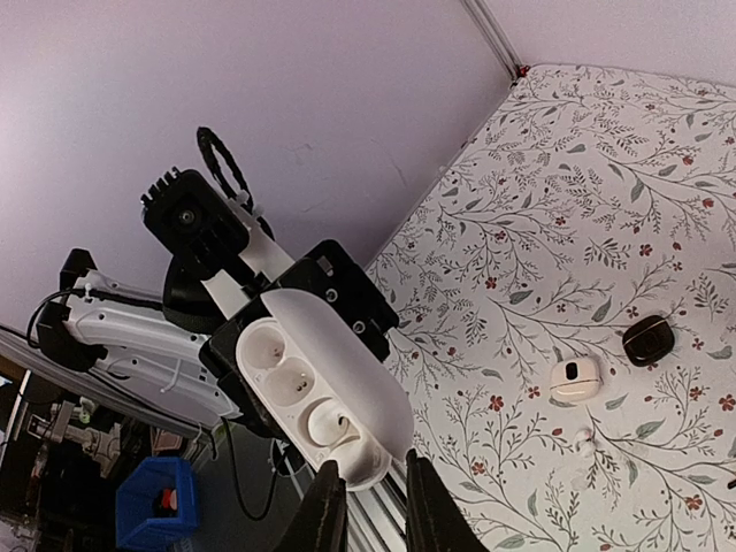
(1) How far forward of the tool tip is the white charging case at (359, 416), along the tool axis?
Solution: 1.0 cm
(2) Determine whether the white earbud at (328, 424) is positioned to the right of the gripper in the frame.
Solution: No
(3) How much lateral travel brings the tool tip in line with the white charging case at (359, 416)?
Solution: Left 0.4 cm
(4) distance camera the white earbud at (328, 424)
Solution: 11.1 cm
